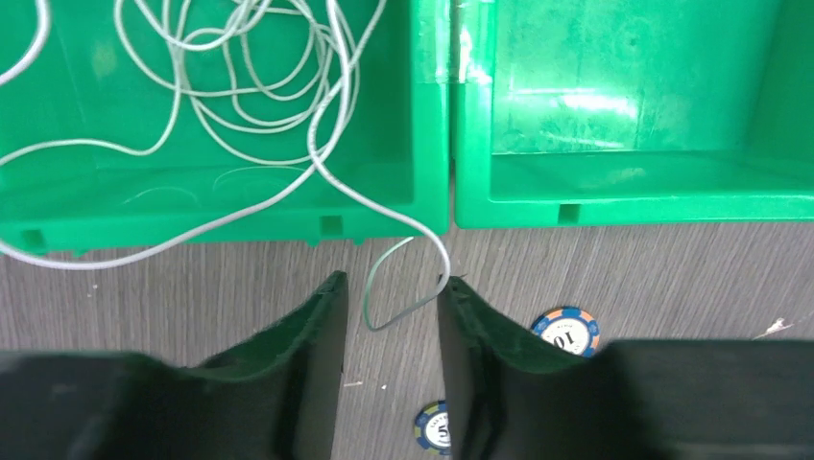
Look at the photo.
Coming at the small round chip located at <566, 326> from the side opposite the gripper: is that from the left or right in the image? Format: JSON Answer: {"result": "right"}
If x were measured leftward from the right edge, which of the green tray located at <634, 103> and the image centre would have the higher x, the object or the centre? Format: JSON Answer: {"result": "the centre"}
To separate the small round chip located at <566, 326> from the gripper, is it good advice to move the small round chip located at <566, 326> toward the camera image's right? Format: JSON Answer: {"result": "yes"}
